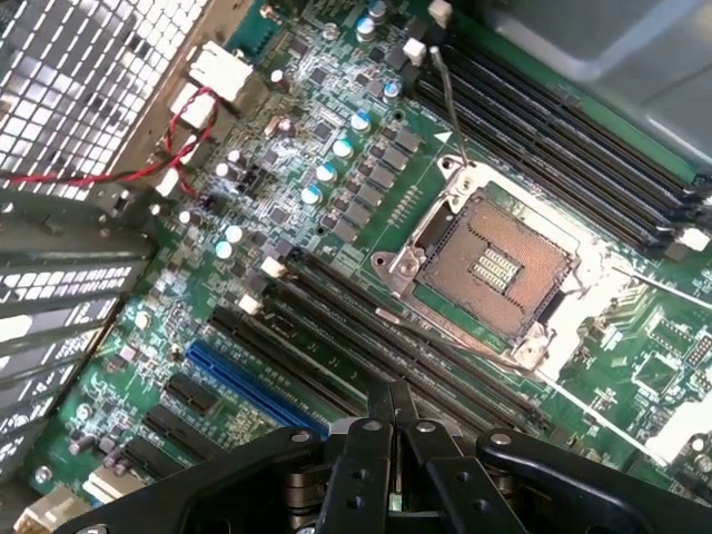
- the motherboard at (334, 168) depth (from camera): 0.209 metres
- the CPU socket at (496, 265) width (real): 0.086 metres
